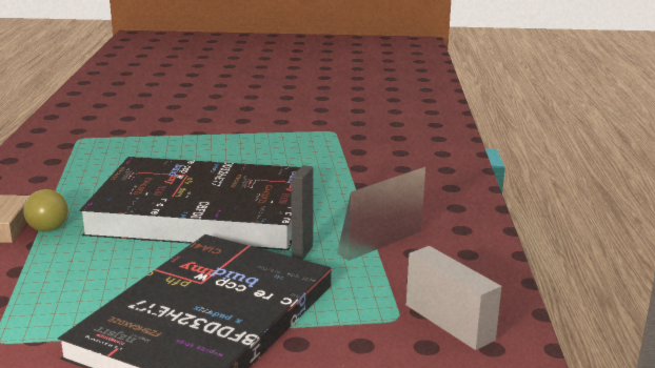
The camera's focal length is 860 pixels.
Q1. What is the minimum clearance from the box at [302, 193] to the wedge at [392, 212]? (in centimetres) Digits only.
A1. 2.5

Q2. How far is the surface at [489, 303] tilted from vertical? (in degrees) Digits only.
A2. 0

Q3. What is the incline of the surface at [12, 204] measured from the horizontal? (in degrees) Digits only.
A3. 0

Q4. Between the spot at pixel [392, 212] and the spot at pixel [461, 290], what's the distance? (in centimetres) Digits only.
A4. 15.8

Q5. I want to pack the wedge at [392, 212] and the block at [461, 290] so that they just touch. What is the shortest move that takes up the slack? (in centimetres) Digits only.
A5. 8.5

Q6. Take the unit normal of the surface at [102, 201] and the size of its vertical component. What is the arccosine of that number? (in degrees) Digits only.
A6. 0

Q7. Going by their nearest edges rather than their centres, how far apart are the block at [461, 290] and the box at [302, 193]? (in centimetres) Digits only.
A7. 11.2

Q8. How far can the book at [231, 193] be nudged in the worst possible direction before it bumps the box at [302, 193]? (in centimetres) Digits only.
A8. 0.8

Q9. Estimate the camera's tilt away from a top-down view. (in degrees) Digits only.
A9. 66

